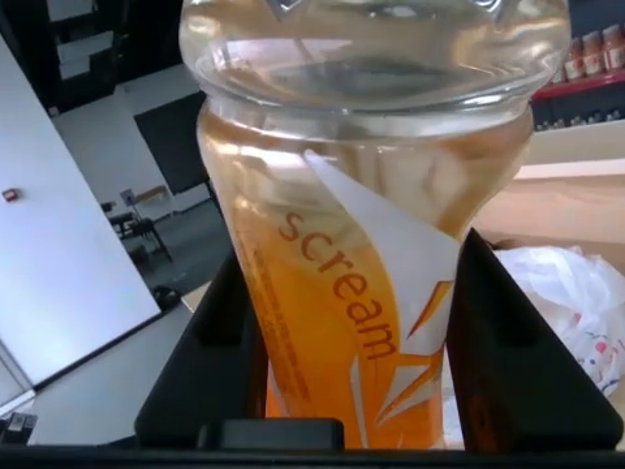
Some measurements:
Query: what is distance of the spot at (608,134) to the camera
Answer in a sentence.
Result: In this image, the depth of the spot at (608,134) is roughly 0.492 metres.
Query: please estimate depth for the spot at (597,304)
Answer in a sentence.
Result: The z-distance from the camera to the spot at (597,304) is 0.402 metres.
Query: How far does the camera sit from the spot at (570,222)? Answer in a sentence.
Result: The spot at (570,222) is at a depth of 0.602 metres.
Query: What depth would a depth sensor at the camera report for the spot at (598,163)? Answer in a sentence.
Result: The camera is separated from the spot at (598,163) by 0.445 metres.
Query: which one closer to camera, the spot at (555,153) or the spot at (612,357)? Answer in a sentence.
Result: Between the spot at (612,357) and the spot at (555,153), the nearer to the camera turns out to be the spot at (612,357).
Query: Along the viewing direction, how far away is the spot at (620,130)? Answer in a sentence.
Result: The z-distance from the camera to the spot at (620,130) is 0.487 metres.
